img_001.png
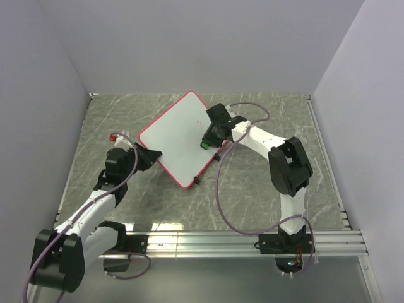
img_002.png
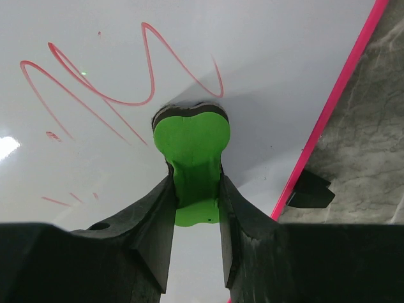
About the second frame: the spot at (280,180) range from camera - 16.6 cm
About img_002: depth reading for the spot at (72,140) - 13.3 cm
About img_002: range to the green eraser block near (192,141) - 12.0 cm
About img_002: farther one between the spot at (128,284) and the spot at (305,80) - The spot at (305,80)
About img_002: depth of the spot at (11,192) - 14.8 cm
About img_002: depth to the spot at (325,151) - 17.4 cm
